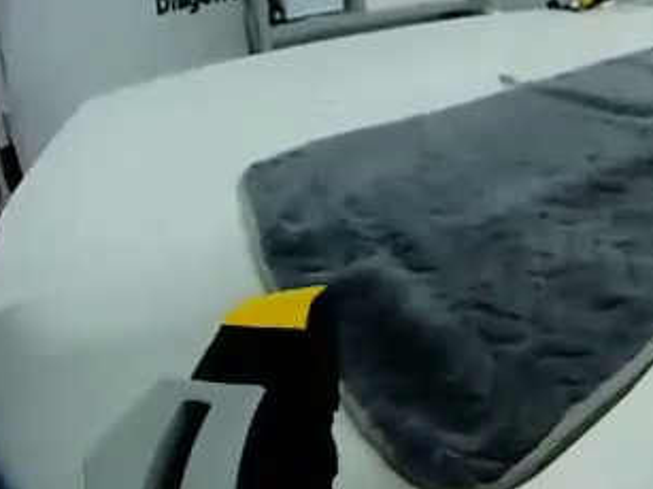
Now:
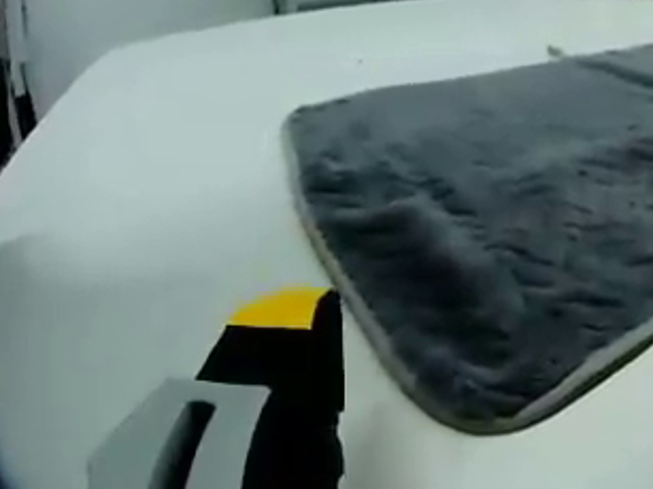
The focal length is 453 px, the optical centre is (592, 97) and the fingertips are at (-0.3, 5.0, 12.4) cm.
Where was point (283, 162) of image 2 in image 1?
[244, 224]
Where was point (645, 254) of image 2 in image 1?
[613, 295]
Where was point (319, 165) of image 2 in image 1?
[278, 228]
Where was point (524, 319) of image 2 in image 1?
[496, 380]
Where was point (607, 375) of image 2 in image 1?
[587, 427]
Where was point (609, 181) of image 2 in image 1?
[571, 220]
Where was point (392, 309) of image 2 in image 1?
[363, 381]
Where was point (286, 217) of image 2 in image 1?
[252, 280]
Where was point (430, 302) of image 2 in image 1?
[401, 370]
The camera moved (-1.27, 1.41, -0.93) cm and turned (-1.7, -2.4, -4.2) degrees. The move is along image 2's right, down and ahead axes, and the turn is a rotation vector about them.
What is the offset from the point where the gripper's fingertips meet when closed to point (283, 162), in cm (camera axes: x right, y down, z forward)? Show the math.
In image 1: (244, 224)
Lens distortion: too large to triangulate
Depth by eye ≈ 25.7 cm
Right of the camera ≈ -21.3 cm
Down from the camera ≈ 4.5 cm
Offset = (right, down, depth) − fingertips = (-21.3, 4.5, 25.7) − (-0.3, 5.0, 12.4) = (-21.0, -0.5, 13.3) cm
Between the fingers? no
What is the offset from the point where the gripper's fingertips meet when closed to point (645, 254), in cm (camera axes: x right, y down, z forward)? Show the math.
In image 1: (613, 295)
Lens distortion: too large to triangulate
Depth by eye ≈ 20.5 cm
Right of the camera ≈ 2.5 cm
Down from the camera ≈ 7.4 cm
Offset = (right, down, depth) − fingertips = (2.5, 7.4, 20.5) − (-0.3, 5.0, 12.4) = (2.8, 2.4, 8.1) cm
Between the fingers? no
